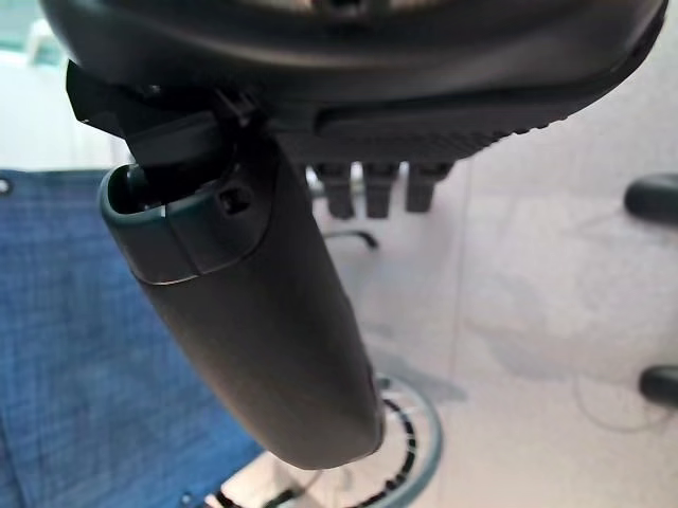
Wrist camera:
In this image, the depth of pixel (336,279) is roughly 73 mm.
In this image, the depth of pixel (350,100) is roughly 53 mm.
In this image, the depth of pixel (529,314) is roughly 548 mm.
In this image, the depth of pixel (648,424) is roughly 471 mm.
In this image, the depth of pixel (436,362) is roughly 641 mm.
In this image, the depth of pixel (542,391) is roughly 550 mm.
